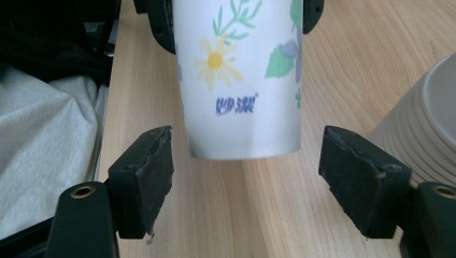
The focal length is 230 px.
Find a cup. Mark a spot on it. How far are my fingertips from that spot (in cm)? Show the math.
Where the fingertips would meet: pixel (246, 142), depth ≈ 11.2 cm
Cup: pixel (240, 75), depth ≈ 8.6 cm
Forward = object depth − fingertip depth = 8.6 − 11.2 = -2.6 cm
Right of the fingertips ≈ -0.4 cm
Down from the fingertips ≈ -2.6 cm
Distance = √(forward² + right² + down²) = √((-2.6)² + (-0.4)² + (-2.6)²) = 3.7 cm
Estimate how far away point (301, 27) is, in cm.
9.5
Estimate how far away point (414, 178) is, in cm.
11.3
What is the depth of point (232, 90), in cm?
8.7
